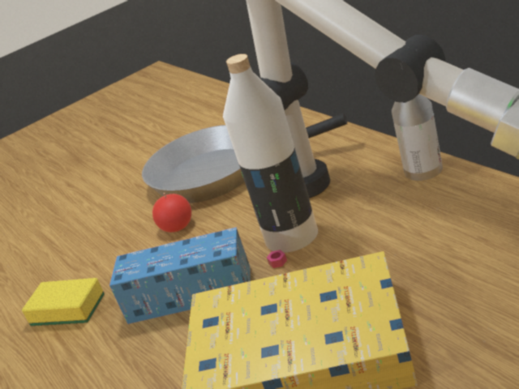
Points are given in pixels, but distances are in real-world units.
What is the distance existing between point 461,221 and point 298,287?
0.289 metres

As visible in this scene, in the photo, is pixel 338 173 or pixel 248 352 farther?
pixel 338 173

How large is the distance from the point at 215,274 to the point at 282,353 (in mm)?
219

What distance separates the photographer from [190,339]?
97.9cm

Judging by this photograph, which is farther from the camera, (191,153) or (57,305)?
(191,153)

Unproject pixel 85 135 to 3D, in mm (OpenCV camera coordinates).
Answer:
(-419, -142, 1823)

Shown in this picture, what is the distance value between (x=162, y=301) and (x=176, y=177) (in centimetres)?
42.7

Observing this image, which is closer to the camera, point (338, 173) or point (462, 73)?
point (462, 73)

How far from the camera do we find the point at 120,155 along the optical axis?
5.481 feet

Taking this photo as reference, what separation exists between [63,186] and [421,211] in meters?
0.798

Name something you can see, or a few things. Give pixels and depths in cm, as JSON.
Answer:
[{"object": "pan", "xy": [206, 163], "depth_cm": 151.3}, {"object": "bottle", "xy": [418, 138], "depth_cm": 121.1}]

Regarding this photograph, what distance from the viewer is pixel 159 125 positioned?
1754 millimetres

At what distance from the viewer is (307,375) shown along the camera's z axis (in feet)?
2.866

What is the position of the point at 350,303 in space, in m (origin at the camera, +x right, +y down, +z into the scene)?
(0.115, 0.137, 0.952)

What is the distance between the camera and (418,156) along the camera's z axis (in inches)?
48.34

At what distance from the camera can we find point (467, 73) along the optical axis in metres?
0.972

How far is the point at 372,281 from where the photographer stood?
97.7cm

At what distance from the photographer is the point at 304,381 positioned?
0.878 metres
